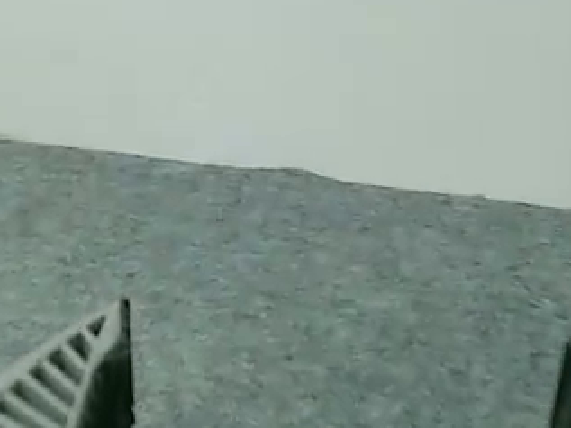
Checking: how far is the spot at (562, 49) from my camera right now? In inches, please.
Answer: 16.9
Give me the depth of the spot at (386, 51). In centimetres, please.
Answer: 44.4
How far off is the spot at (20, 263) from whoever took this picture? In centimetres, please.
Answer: 39.1
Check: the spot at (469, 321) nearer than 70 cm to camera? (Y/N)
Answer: Y
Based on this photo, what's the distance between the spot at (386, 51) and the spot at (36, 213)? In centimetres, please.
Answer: 20.9
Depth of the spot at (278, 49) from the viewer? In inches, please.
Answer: 17.9
